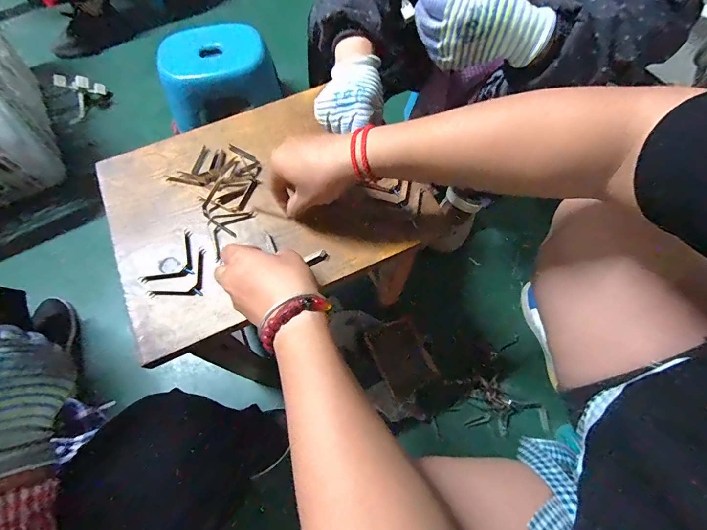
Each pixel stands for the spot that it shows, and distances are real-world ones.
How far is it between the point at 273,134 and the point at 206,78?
0.54 meters

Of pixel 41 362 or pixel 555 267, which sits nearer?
pixel 41 362

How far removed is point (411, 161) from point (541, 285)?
0.27m

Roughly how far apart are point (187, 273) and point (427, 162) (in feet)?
0.96

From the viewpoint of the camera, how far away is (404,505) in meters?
0.23

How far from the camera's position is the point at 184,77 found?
0.86m

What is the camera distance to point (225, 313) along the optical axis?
1.317ft

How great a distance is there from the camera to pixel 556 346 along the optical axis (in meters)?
0.47

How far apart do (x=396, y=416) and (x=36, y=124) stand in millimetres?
1074

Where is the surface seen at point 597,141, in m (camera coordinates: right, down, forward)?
(0.190, -0.096, 0.278)

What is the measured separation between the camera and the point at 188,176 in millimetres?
461

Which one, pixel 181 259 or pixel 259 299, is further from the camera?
pixel 181 259

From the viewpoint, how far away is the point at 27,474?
0.28m

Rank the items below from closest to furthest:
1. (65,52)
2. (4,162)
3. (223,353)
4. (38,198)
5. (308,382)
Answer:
(308,382), (223,353), (4,162), (38,198), (65,52)

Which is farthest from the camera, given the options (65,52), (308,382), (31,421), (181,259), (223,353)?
(65,52)

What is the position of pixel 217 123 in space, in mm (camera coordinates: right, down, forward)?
(-191, -198, 502)

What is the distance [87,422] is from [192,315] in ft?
1.15

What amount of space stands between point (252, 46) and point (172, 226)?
700mm

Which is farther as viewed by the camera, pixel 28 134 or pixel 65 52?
pixel 65 52

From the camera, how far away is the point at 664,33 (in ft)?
1.37

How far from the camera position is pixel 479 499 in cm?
31.6

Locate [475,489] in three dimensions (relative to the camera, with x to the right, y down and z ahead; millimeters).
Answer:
(111, 204, 326)

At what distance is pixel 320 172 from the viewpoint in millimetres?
358
